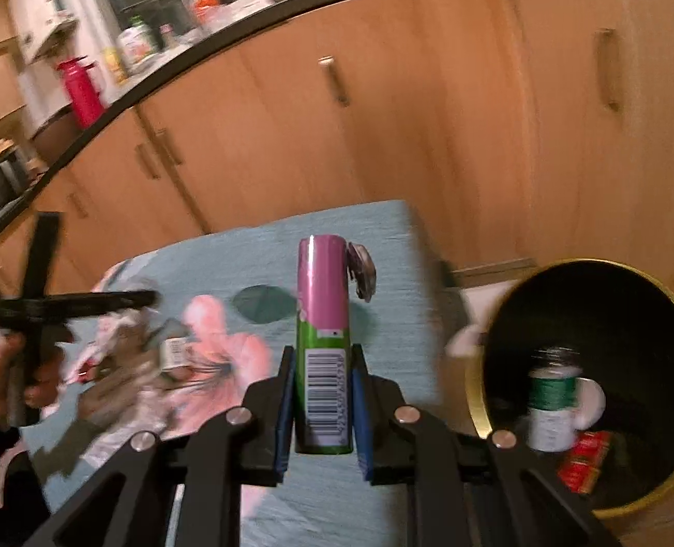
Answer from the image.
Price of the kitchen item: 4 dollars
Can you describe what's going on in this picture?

A black gripper holds up a pink and green tube-shaped item with a barcode in a kitchen with wooden cabinets. Below it is a table with a blue floral cloth and some clutter, and a hand holding another black device is at the left. To the right, a dark round bin with a gold rim has a few items inside.

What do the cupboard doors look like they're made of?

Wood or wood-look laminate

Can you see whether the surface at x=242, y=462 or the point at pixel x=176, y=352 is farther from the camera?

the point at pixel x=176, y=352

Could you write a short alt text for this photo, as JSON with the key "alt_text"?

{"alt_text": "A black gripper holding a pink and green item in a kitchen, with a floral tablecloth and a dark round bin nearby"}

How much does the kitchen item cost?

4 dollars

